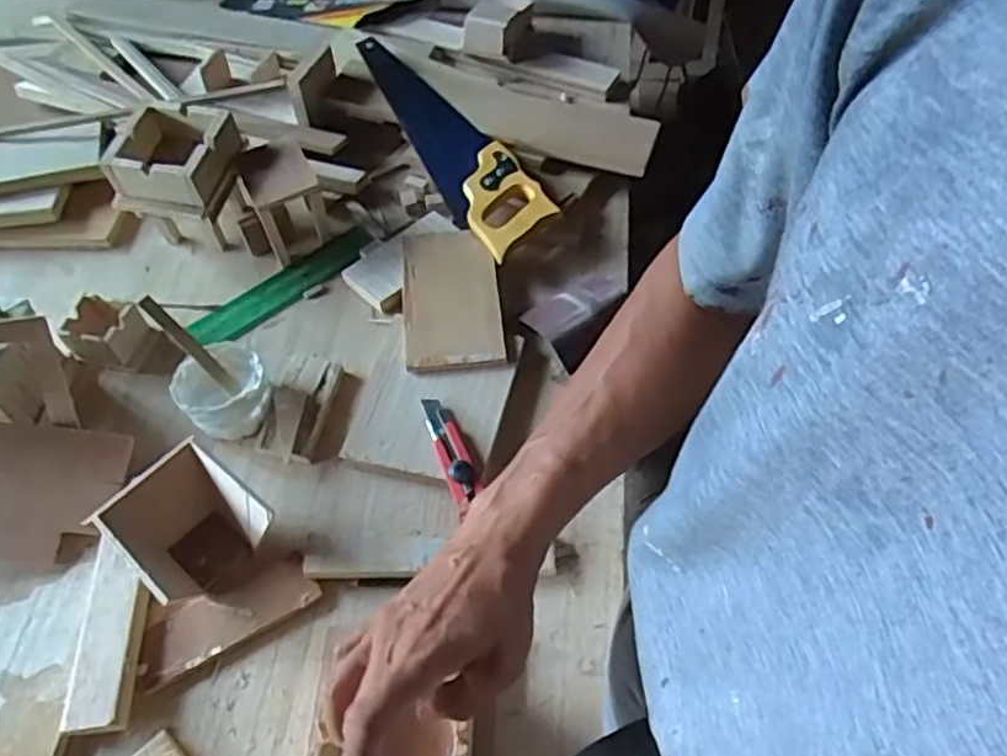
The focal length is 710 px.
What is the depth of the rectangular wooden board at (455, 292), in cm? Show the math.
Edges: (454, 229), (454, 371)
Actual size ≈ 15.4 cm
Size in the image = 371 − 229 = 142 px
Distance from the camera = focal length × actual size / size in the image = 710 × 15.4 / 142 = 77.0 cm
